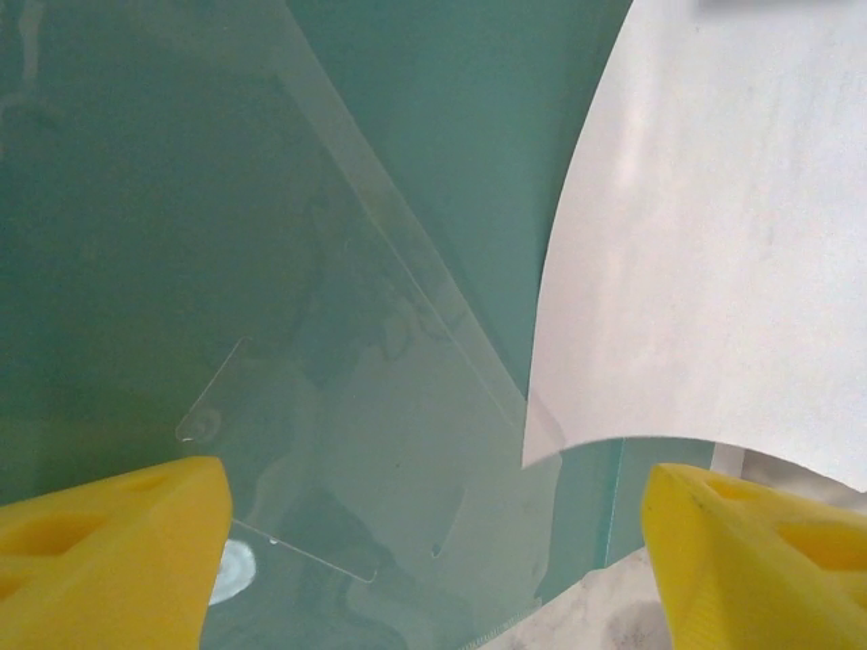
Q: Does the paper near [702, 304] lie on the left-hand or right-hand side of the gripper?
A: right
Q: Along the line the hand is pointing, how far ahead of the fingertips does the paper near [702, 304] lie? Answer in centimeters. A rough figure will do. Digits only.
A: 15
